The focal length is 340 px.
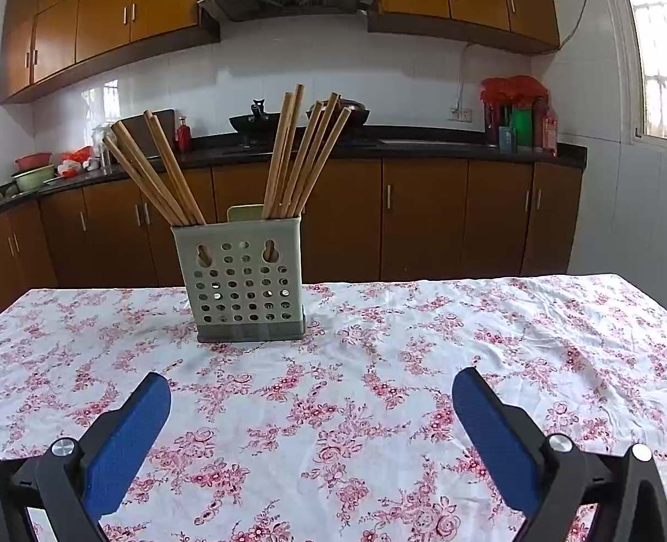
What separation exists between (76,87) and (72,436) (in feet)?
8.139

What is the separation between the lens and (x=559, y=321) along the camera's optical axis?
15.30 inches

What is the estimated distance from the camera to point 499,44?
1.534 metres

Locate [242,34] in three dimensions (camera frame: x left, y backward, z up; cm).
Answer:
(50.2, -157.3, 137.3)

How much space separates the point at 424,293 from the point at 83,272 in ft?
5.997

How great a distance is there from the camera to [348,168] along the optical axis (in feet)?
4.569

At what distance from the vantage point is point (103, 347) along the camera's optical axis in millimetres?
337

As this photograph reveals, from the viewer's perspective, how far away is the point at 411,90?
5.732ft

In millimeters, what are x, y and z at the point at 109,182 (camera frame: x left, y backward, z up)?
(1062, -1334, 431)

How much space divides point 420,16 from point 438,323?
1.627 metres

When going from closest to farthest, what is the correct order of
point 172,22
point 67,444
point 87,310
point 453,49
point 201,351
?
point 67,444, point 201,351, point 87,310, point 172,22, point 453,49

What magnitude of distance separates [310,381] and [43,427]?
0.902 feet

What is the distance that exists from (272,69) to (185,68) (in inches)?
20.98

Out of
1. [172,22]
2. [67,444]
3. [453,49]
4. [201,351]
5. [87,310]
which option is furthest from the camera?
[453,49]

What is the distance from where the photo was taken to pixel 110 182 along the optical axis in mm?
1332

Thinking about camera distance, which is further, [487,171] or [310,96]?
[310,96]

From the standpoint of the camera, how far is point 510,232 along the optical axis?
1528 mm

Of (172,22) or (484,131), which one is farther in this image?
(484,131)

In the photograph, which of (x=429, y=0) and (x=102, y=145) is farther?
(x=102, y=145)

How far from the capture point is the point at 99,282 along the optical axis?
153.8cm

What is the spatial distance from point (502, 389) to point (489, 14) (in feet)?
6.142

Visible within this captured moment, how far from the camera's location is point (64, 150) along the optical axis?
1725 mm

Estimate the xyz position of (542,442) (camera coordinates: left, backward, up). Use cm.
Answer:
(-5.5, -6.8, -4.4)
